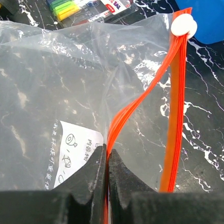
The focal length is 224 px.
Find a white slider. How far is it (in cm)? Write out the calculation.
Pixel: (183, 24)
Endpoints: (181, 35), (187, 14)
Apparent size = √((187 - 181)² + (35 - 14)²) = 22 px
Physical size ≈ 1.5 cm
Depth = focal length × physical size / apparent size = 224 × 1.5 / 22 = 15.3 cm
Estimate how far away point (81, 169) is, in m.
0.105
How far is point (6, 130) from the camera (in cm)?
34.5
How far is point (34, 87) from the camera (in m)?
0.361
